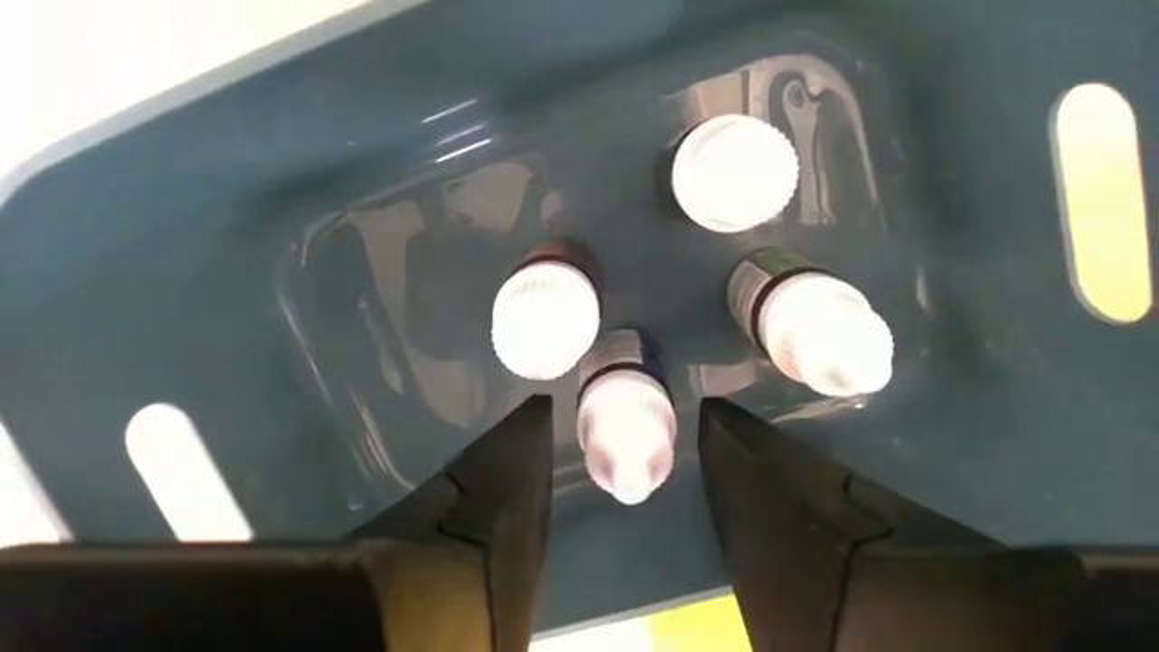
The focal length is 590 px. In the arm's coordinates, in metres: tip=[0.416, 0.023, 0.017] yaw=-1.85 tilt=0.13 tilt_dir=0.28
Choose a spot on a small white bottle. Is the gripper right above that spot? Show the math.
Small white bottle: pixel (545, 310)
Spot straight below the gripper: (634, 424)
Gap right in the image ≈ -0.014 m
Gap up in the image ≈ 0.025 m
Image right, in the arm's axes = (cos(yaw), sin(yaw)) = (cos(-1.85), sin(-1.85)) = (-0.276, -0.961)
Image up, in the arm's axes = (-sin(yaw), cos(yaw)) = (0.961, -0.276)
Move = gap right × image right + gap up × image up = -0.014 × (-0.276, -0.961) + 0.025 × (0.961, -0.276) = (0.028, 0.007) m
New position = tip + move = (0.416, 0.023) + (0.028, 0.007) = (0.444, 0.030) m
Distance to move = √(0.028² + 0.007²) = 0.029 m
Lined up (within 0.02 m)? 0.029 ≥ 0.02, so no
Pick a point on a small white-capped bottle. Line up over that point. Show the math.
Small white-capped bottle: pixel (625, 417)
Spot straight below the gripper: (634, 424)
Gap right in the image ≈ -0.002 m
Gap up in the image ≈ 0.008 m
Image right, in the arm's axes = (cos(yaw), sin(yaw)) = (cos(-1.85), sin(-1.85)) = (-0.276, -0.961)
Image up, in the arm's axes = (-sin(yaw), cos(yaw)) = (0.961, -0.276)
Move = gap right × image right + gap up × image up = -0.002 × (-0.276, -0.961) + 0.008 × (0.961, -0.276) = (0.008, 0.000) m
New position = tip + move = (0.416, 0.023) + (0.008, 0.000) = (0.424, 0.023) m
Distance to move = √(0.008² + 0.000²) = 0.008 m
Lined up before moving (within 0.02 m)? 0.008 < 0.02, so yes
